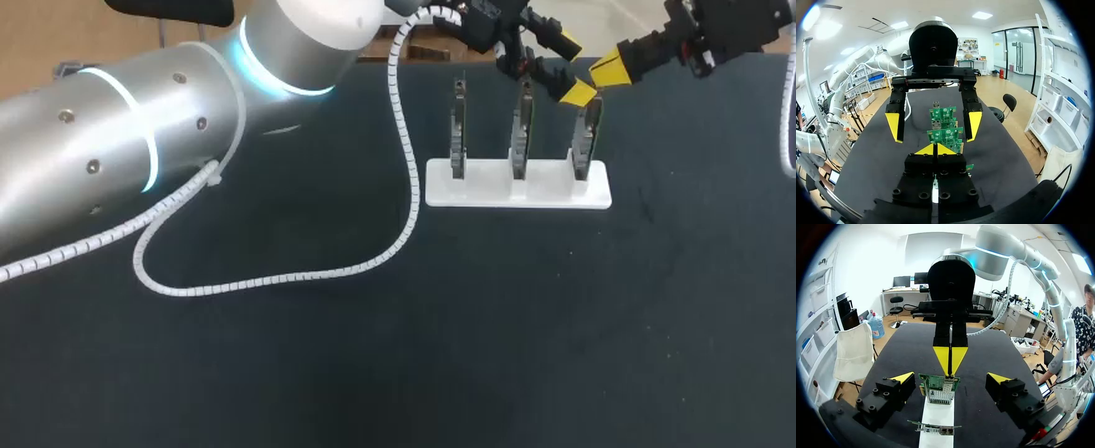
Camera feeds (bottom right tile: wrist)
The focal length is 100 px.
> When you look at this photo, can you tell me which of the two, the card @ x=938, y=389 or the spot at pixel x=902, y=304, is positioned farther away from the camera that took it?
The spot at pixel x=902, y=304.
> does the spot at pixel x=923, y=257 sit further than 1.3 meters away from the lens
yes
